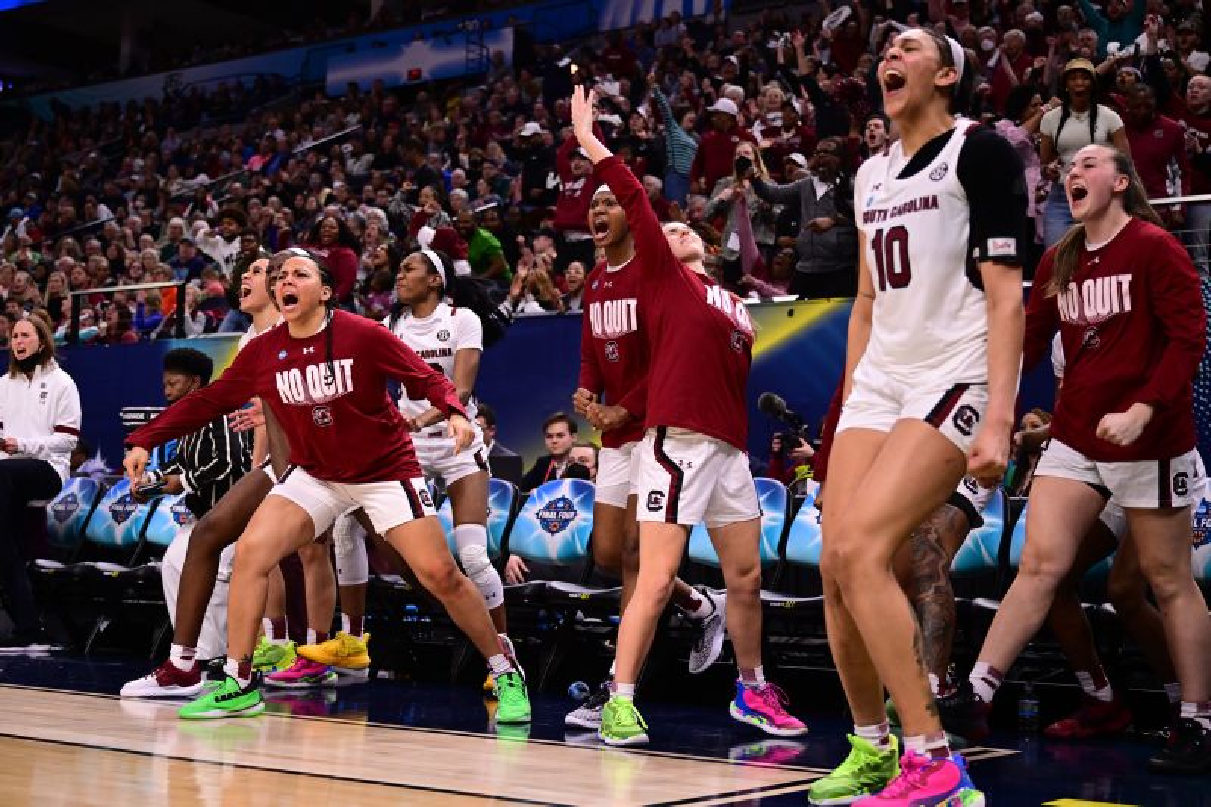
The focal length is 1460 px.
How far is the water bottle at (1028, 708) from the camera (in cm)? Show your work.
Endpoints: (1028, 682), (1028, 734)
Real size ≈ 20.8 cm
Size in the image = 734 - 682 = 52 px
Distance = focal length * real size / size in the image = 1460 * 20.8 / 52 = 584.0 cm
